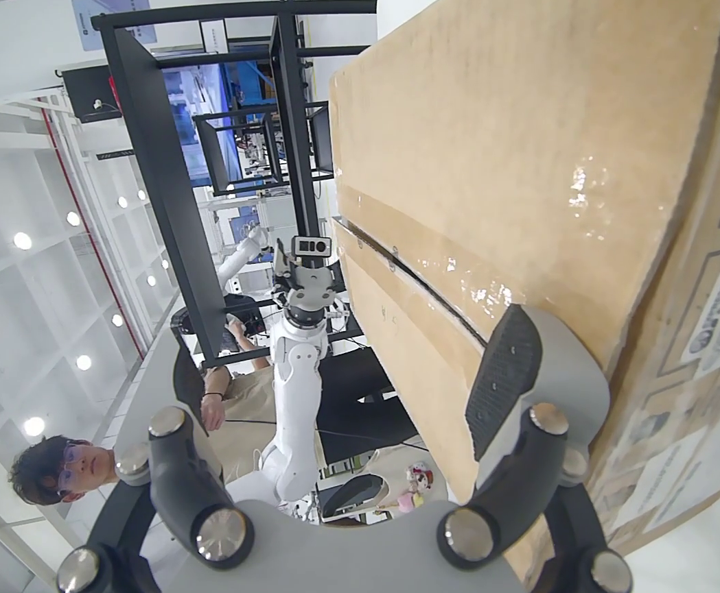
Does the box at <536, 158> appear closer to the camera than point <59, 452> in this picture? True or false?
True.
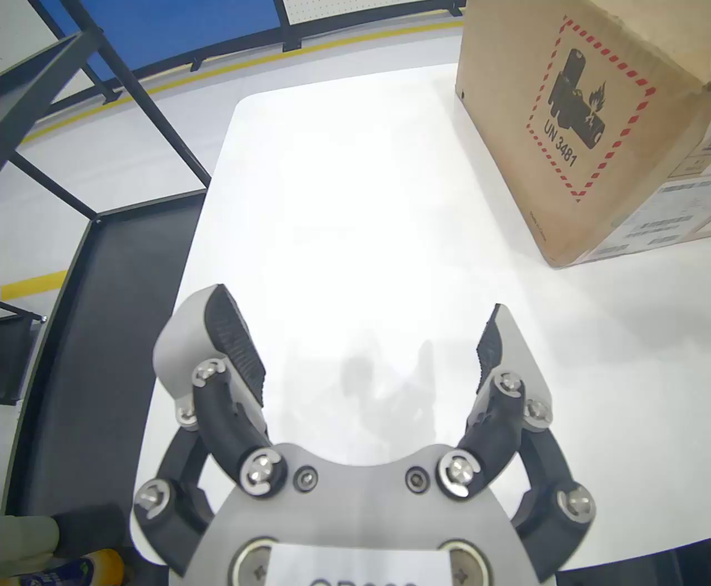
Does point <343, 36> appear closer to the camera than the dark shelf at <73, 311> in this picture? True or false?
False.
